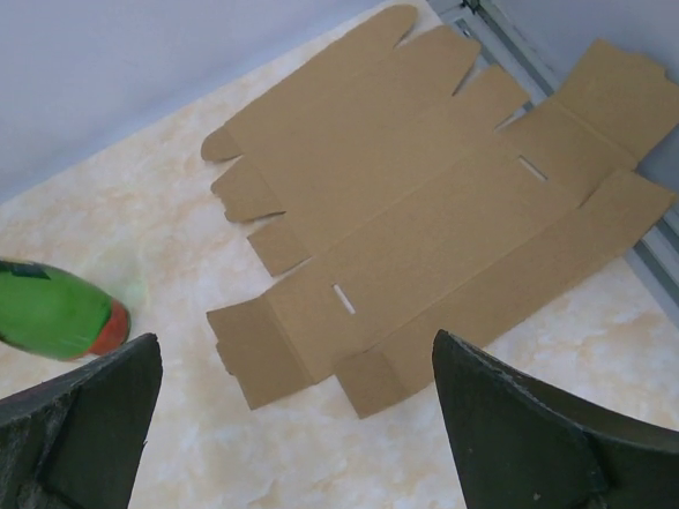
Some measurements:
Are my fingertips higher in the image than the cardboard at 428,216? no
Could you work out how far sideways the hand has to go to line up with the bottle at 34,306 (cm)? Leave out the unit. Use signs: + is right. -18.7
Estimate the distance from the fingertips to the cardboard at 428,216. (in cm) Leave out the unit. 24.2
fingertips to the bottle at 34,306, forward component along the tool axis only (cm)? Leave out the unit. 10.7
